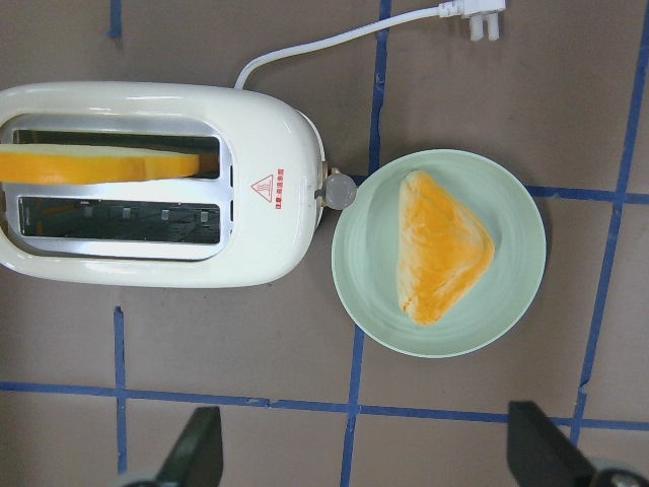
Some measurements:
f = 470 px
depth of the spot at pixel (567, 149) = 17.2 inches
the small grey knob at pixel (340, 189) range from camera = 12.4 inches
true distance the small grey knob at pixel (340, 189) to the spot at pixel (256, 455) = 13.1 inches
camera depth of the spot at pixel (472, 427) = 19.4 inches
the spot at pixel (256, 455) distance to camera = 19.8 inches
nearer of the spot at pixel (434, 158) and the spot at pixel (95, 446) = the spot at pixel (434, 158)
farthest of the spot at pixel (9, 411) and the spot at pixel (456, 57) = the spot at pixel (9, 411)
